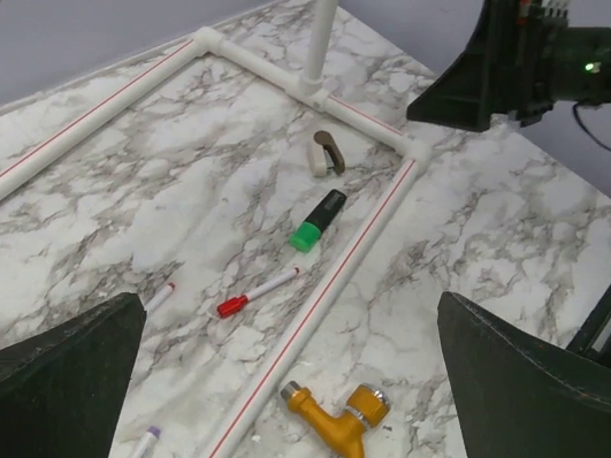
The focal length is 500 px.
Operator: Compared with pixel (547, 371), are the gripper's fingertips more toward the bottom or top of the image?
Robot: top
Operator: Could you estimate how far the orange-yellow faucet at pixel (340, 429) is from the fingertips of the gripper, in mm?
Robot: roughly 359mm
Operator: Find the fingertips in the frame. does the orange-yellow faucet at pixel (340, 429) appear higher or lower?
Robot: lower
